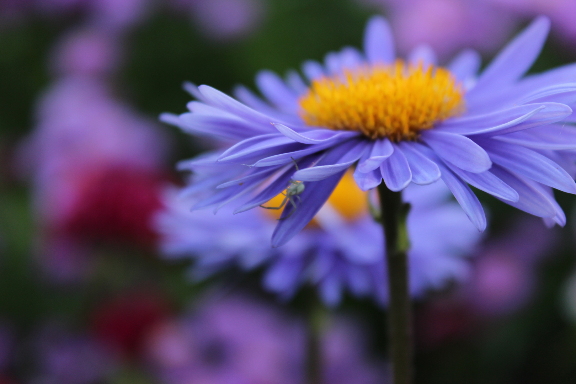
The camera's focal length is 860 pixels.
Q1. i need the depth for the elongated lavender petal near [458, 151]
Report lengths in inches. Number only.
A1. 3.2

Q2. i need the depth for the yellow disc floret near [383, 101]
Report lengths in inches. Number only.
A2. 3.5

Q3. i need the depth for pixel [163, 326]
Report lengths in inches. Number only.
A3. 5.5

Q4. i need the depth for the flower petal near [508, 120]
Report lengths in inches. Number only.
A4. 3.2

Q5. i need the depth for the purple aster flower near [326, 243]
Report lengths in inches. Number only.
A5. 4.5

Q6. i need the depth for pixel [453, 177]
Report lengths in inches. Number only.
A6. 3.1

